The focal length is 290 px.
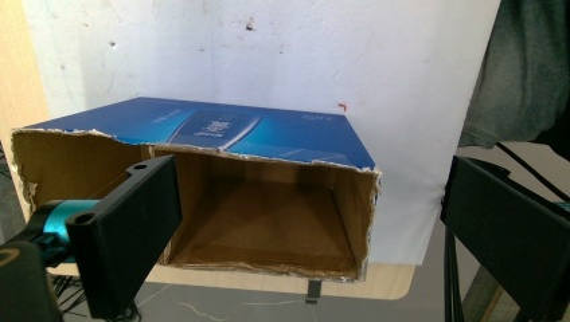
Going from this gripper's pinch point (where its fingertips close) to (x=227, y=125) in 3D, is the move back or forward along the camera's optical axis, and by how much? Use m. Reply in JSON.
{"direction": "forward", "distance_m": 0.135}

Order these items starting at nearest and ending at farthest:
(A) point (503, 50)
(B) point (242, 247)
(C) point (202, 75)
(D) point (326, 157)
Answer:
1. (D) point (326, 157)
2. (B) point (242, 247)
3. (C) point (202, 75)
4. (A) point (503, 50)

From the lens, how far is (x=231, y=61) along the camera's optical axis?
0.324m

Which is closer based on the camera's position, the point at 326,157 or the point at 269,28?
the point at 326,157

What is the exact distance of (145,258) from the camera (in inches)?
3.18

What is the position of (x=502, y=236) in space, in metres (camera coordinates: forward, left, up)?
(0.078, -0.058, -0.020)

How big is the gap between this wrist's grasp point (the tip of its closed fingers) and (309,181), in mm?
259

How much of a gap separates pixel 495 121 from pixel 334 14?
285 millimetres

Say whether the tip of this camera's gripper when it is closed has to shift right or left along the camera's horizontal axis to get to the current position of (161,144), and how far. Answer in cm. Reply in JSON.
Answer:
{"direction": "left", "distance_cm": 8.9}

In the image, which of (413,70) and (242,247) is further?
(413,70)

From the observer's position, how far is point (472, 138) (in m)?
0.438

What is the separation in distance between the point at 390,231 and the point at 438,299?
3.865ft

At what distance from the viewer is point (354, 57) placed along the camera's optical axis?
0.319 metres

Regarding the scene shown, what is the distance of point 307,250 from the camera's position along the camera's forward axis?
250 millimetres

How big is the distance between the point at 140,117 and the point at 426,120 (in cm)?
30.5

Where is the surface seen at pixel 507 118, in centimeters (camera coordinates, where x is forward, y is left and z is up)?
(40.4, -31.0, 5.9)

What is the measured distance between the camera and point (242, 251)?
242 mm

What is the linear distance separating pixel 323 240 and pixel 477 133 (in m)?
0.318

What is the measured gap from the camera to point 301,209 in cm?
31.4

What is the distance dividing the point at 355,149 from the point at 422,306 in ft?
4.568

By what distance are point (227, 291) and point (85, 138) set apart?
1308 millimetres

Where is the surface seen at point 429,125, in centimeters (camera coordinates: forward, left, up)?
(34.4, -17.0, 4.2)

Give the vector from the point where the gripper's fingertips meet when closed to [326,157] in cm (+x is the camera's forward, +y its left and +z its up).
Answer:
(8.4, -1.8, 1.0)

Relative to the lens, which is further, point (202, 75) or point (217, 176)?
point (217, 176)

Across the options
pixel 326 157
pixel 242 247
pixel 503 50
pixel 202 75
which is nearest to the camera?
pixel 326 157

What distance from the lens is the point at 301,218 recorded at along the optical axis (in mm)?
299

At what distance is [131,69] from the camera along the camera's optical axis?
33.1 centimetres
